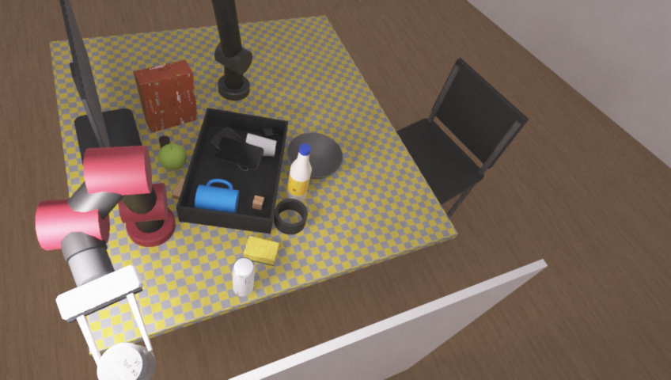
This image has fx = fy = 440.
Okay, the point at 349,131 versus the box near 167,95: which one's closer to the camera?

the box near 167,95

Estimate depth: the monitor near 113,119. No need to be exact. Say it as you would aloud.

five feet

The monitor near 113,119 to the point at 293,224, how far? No need to be exact. Say it as you would aloud.

two feet

Could you work out the distance between the point at 349,131 and the mug near 217,197? No need to be exact. Say it as you would aloud.

two feet

Compute the norm of the vector from the box near 167,95 to the point at 630,317. No need to be exact. Say it as you would aloud.

eight feet

Tell me how far into the scene the mug near 217,197 sits, measured from the camera. No need to be exact. Say it as you would aloud.

four feet

Let me know the depth of the bottle near 300,174. No need to be exact. Say it as you would aloud.

four feet

Depth check: which is nearer the camera, the point at 479,264 or the point at 293,224?

the point at 293,224

